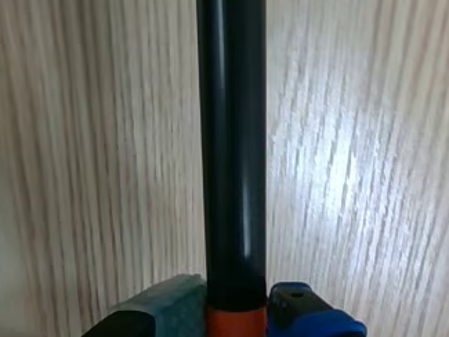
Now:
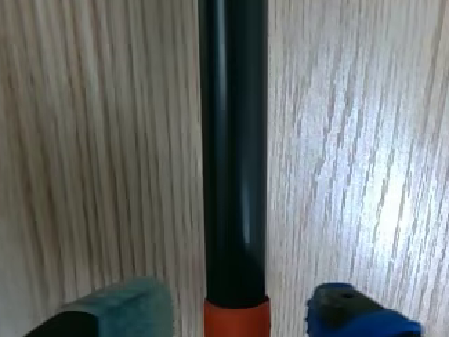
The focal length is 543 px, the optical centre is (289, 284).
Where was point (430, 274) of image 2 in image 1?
[375, 228]
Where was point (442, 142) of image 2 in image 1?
[384, 110]
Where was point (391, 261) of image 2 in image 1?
[340, 216]
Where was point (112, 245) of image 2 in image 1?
[92, 193]
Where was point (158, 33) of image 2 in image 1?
[133, 5]
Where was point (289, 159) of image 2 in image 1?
hidden
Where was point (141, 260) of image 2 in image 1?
[118, 207]
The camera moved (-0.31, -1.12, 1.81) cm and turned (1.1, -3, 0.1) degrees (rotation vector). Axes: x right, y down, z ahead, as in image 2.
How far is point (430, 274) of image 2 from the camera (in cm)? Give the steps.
Match in image 1: (375, 228)
Lens distortion: small
Corrected for the turn = (375, 228) rotated by (-1.1, 3, -0.1) degrees = (404, 238)
Parallax in y = 238 − 274 = -36 px
Pixels from centre = 238 − 284 = -46 px
Depth = (focal length × move down − pixels from centre × move ahead) / parallax = (543 × (-1.12) − (-46) × 1.81) / (-36) = (-608.16 − (-83.26)) / (-36) = -524.9 / (-36) = 14.6 cm
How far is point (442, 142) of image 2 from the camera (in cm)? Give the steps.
Match in image 1: (384, 110)
Lens distortion: small
Corrected for the turn = (384, 110) rotated by (-1.1, 3, -0.1) degrees = (413, 119)
Parallax in x = 413 − 442 = -29 px
Pixels from centre = 413 − 289 = 124 px
Depth = (focal length × move right − pixels from centre × move ahead) / parallax = (543 × (-0.31) − 124 × 1.81) / (-29) = (-168.33 − 224.44) / (-29) = -392.77 / (-29) = 13.5 cm
